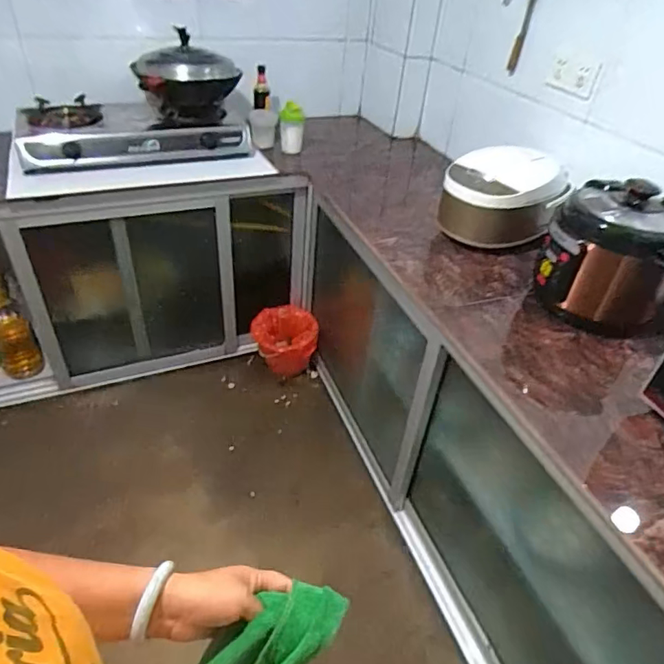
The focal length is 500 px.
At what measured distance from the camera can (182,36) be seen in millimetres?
1691

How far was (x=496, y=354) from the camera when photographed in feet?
3.388

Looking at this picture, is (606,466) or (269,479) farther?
(269,479)

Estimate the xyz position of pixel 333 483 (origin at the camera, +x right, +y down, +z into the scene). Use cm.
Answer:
(0.6, 52.0, 170.5)

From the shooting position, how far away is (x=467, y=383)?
116.2cm

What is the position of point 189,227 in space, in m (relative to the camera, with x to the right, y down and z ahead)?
(-0.489, -0.357, 1.706)

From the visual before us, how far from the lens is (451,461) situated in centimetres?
128.7

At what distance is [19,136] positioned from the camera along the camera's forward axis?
1.558 m

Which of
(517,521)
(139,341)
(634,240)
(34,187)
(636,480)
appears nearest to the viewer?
(636,480)

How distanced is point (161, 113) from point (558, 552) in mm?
1805

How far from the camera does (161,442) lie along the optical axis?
1837 mm

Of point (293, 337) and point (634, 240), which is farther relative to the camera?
point (293, 337)

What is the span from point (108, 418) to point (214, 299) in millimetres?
588

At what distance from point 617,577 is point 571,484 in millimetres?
290

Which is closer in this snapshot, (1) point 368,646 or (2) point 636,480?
(2) point 636,480

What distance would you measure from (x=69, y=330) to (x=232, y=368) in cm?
60.6

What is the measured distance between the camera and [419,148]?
6.681 feet

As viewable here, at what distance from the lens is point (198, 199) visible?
1.615 meters

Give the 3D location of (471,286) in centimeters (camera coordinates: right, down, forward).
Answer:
(32.9, -10.6, 116.9)

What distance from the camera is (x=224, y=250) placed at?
71.50 inches

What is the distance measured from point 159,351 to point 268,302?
467mm

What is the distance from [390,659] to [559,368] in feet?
2.862

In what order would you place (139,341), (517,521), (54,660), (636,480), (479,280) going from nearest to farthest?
(54,660), (636,480), (517,521), (479,280), (139,341)
